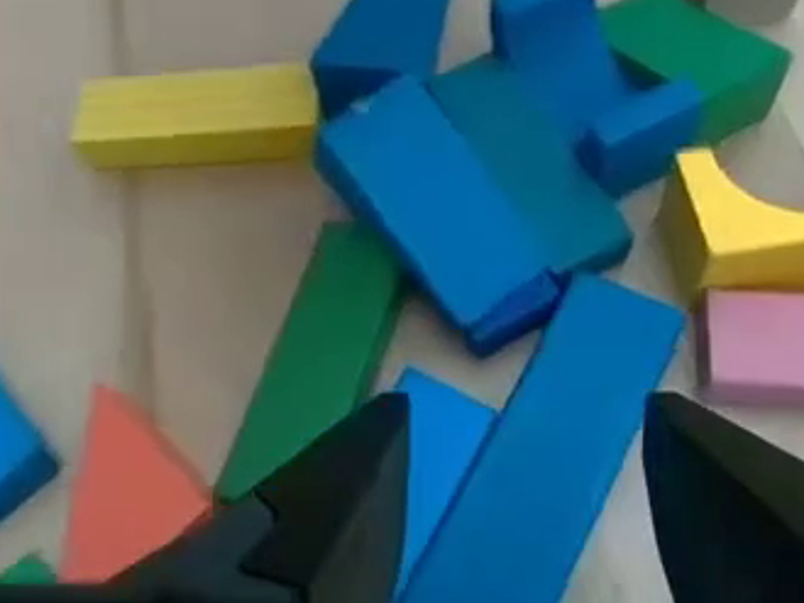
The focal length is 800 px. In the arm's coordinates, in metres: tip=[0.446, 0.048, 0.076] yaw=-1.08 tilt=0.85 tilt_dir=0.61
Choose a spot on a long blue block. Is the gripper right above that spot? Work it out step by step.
Long blue block: pixel (538, 462)
Going straight down, the gripper lands at: (550, 525)
Gap right in the image ~ -0.002 m
Gap up in the image ~ 0.013 m
Image right, in the arm's axes = (cos(yaw), sin(yaw)) = (cos(-1.08), sin(-1.08)) = (0.471, -0.882)
Image up, in the arm's axes = (-sin(yaw), cos(yaw)) = (0.882, 0.471)
Move = gap right * image right + gap up * image up = -0.002 * (0.471, -0.882) + 0.013 * (0.882, 0.471) = (0.011, 0.008) m
Target = tip + move = (0.446, 0.048) + (0.011, 0.008) = (0.457, 0.056) m
Distance to move = sqrt(0.011**2 + 0.008**2) = 0.014 m
Lined up (within 0.02 m)? 0.014 < 0.02, so yes
